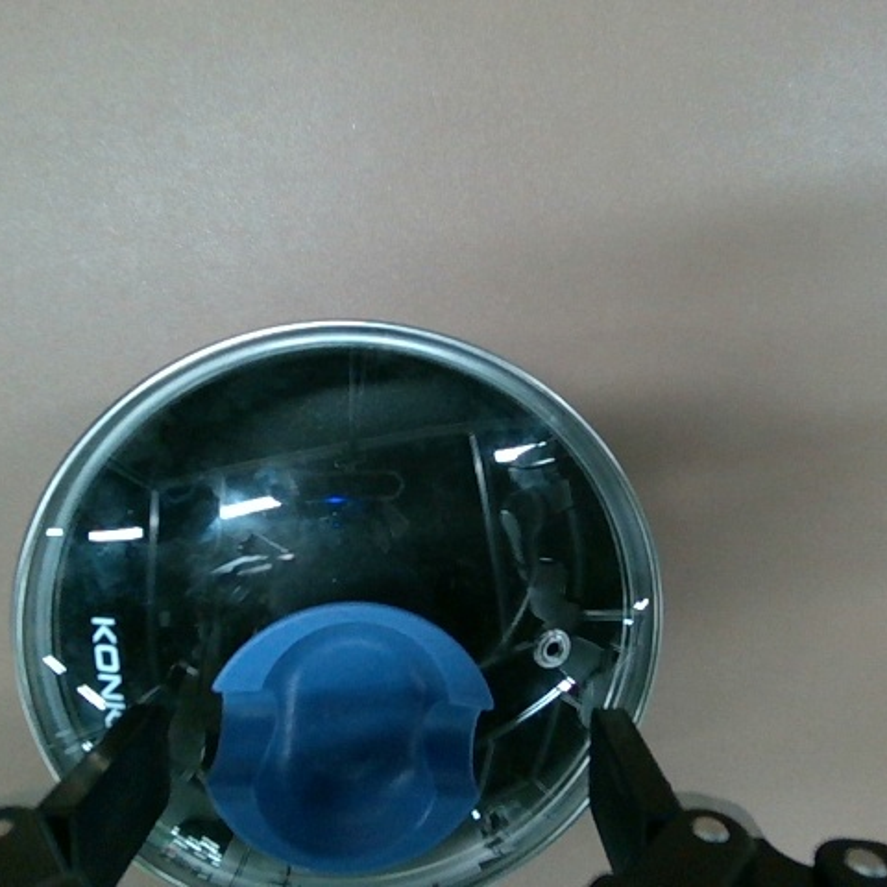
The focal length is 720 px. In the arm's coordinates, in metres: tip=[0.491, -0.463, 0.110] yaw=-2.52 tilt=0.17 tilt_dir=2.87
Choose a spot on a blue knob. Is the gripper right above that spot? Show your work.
Blue knob: pixel (352, 736)
Spot straight below the gripper: (382, 722)
Offset right in the picture ≈ -0.007 m
Offset up in the picture ≈ 0.006 m
Picture right, in the arm's axes = (cos(yaw), sin(yaw)) = (cos(-2.52), sin(-2.52)) = (-0.813, -0.582)
Picture up, in the arm's axes = (-sin(yaw), cos(yaw)) = (0.582, -0.813)
Move = offset right × picture right + offset up × picture up = -0.007 × (-0.813, -0.582) + 0.006 × (0.582, -0.813) = (0.009, -0.001) m
Goal = tip + move = (0.491, -0.463) + (0.009, -0.001) = (0.500, -0.464) m
Length of the move = √(0.009² + (-0.001)²) = 0.009 m
Lined up (within 0.02 m)? 0.009 < 0.02, so yes
